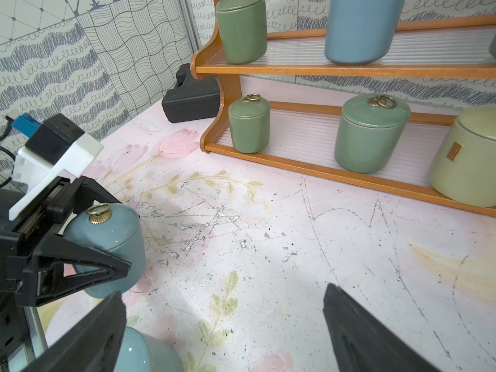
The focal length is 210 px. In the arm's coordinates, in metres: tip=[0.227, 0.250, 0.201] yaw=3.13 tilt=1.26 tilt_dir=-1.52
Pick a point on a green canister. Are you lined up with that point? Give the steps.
Green canister: at (249, 109)
Where the gripper would land, going straight down: (256, 363)
Offset right in the picture ≈ 0.028 m, ignoring height (the point only appears left of the landing spot because of the viewpoint)
Offset up in the picture ≈ 0.300 m
Picture right, in the arm's axes = (cos(yaw), sin(yaw)) = (cos(3.13), sin(3.13)) = (-1.000, 0.012)
Picture up, in the arm's axes = (-sin(yaw), cos(yaw)) = (-0.012, -1.000)
Move = offset right × picture right + offset up × picture up = 0.028 × (-1.000, 0.012) + 0.300 × (-0.012, -1.000) = (-0.032, -0.300) m
Target = tip + move = (0.227, 0.250) + (-0.032, -0.300) = (0.195, -0.050) m
Distance to move = √((-0.032)² + (-0.300)²) = 0.302 m
Lined up (within 0.02 m)? 0.302 ≥ 0.02, so no
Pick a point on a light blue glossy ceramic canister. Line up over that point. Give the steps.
Light blue glossy ceramic canister: at (361, 21)
Where the gripper would land, going straight down: (256, 363)
Offset right in the picture ≈ 0.156 m
Offset up in the picture ≈ 0.248 m
Picture right, in the arm's axes = (cos(yaw), sin(yaw)) = (cos(3.13), sin(3.13)) = (-1.000, 0.012)
Picture up, in the arm's axes = (-sin(yaw), cos(yaw)) = (-0.012, -1.000)
Move = offset right × picture right + offset up × picture up = 0.156 × (-1.000, 0.012) + 0.248 × (-0.012, -1.000) = (-0.159, -0.246) m
Target = tip + move = (0.227, 0.250) + (-0.159, -0.246) = (0.068, 0.004) m
Distance to move = √((-0.159)² + (-0.246)²) = 0.293 m
Lined up already (within 0.02 m)? 0.293 ≥ 0.02, so no
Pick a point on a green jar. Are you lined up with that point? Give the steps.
Green jar: at (373, 118)
Where the gripper would land, going straight down: (256, 363)
Offset right in the picture ≈ 0.183 m
Offset up in the picture ≈ 0.219 m
Picture right, in the arm's axes = (cos(yaw), sin(yaw)) = (cos(3.13), sin(3.13)) = (-1.000, 0.012)
Picture up, in the arm's axes = (-sin(yaw), cos(yaw)) = (-0.012, -1.000)
Move = offset right × picture right + offset up × picture up = 0.183 × (-1.000, 0.012) + 0.219 × (-0.012, -1.000) = (-0.186, -0.217) m
Target = tip + move = (0.227, 0.250) + (-0.186, -0.217) = (0.041, 0.033) m
Distance to move = √((-0.186)² + (-0.217)²) = 0.286 m
Lined up (within 0.02 m)? 0.286 ≥ 0.02, so no
